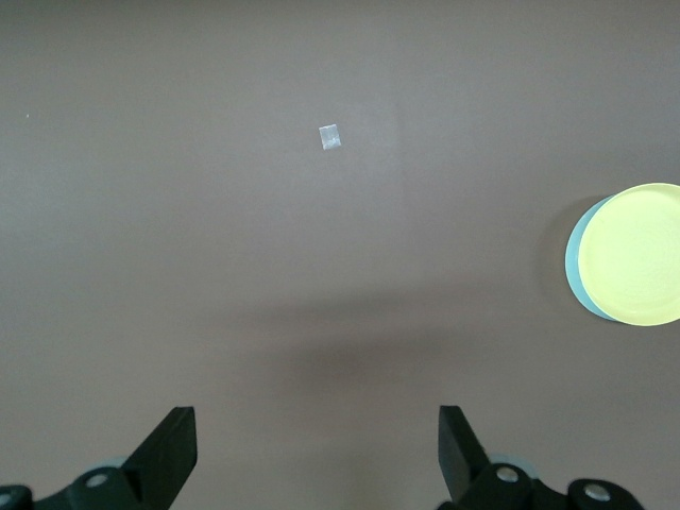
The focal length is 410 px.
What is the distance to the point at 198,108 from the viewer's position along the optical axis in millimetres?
556

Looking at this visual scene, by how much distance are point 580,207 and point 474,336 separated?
0.741 ft

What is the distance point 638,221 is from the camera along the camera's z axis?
0.535m

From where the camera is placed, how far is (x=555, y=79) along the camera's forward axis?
20.91 inches

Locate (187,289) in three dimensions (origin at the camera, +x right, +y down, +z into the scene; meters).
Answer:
(-0.224, 0.043, 0.591)

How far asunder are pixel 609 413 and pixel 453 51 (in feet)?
1.808

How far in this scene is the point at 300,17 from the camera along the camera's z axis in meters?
0.534

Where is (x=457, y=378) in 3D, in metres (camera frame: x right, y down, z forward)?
(0.164, 0.171, 0.590)

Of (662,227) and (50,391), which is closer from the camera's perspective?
(662,227)

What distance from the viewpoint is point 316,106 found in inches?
21.61

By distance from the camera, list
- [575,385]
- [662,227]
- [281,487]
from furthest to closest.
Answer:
[281,487] → [575,385] → [662,227]

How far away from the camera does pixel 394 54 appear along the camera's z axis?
0.536 meters

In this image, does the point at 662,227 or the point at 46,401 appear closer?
the point at 662,227

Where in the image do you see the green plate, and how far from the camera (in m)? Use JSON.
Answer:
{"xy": [640, 255], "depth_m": 0.541}

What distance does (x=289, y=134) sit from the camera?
55.5 cm

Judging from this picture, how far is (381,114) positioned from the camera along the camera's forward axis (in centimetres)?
54.7

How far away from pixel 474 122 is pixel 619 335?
0.361 metres

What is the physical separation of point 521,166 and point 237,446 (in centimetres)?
57.3
